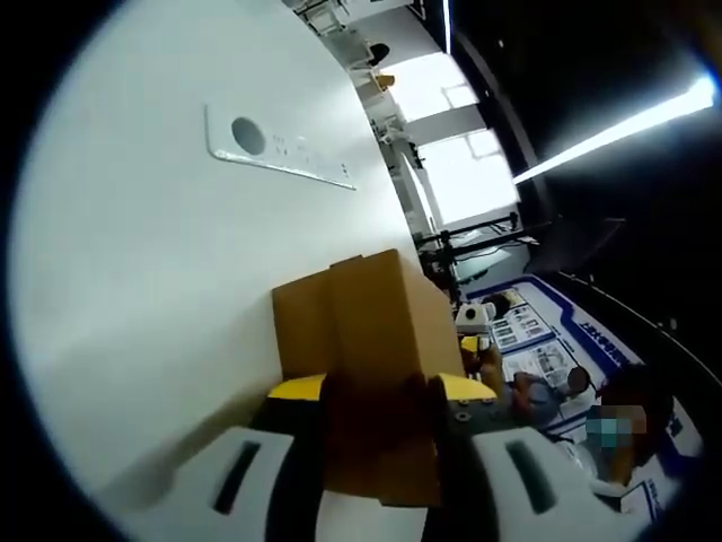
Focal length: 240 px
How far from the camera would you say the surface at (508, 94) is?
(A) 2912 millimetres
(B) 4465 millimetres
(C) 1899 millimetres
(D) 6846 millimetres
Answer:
A
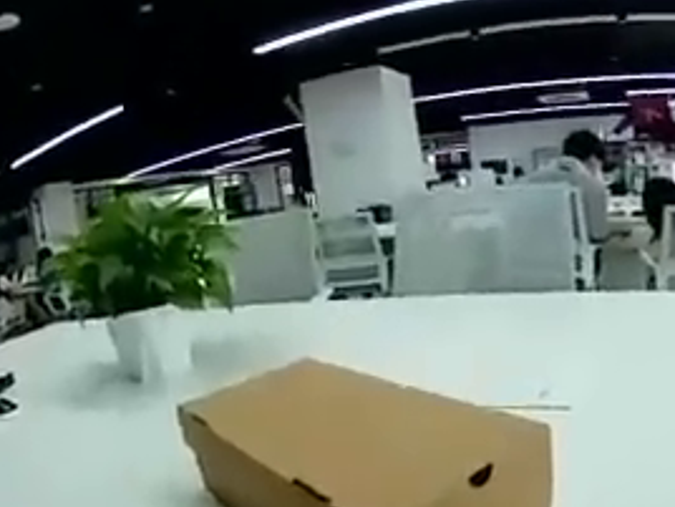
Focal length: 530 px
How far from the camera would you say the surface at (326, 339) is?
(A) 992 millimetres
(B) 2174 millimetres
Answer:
A
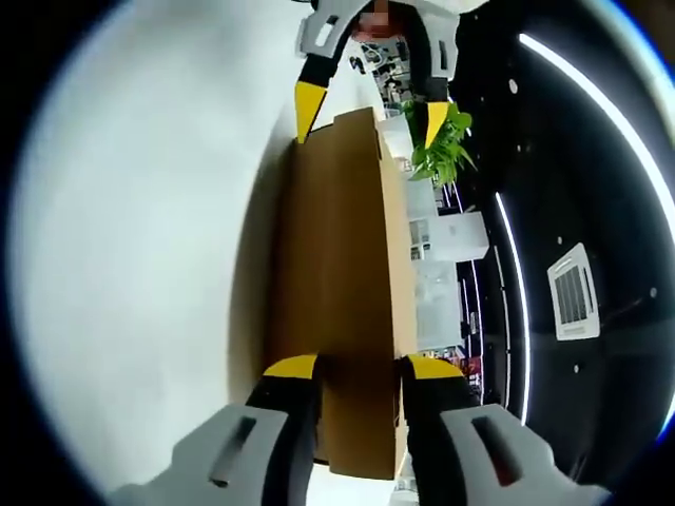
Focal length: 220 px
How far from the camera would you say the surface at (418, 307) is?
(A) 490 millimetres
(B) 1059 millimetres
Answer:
B
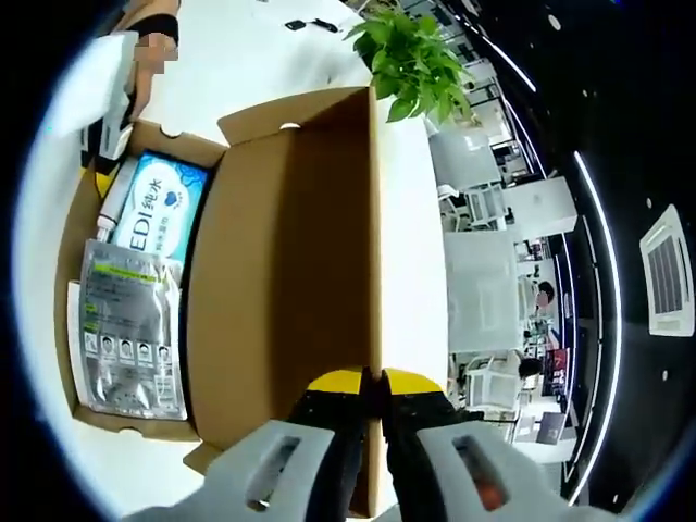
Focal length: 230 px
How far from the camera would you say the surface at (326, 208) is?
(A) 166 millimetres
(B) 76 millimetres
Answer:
A
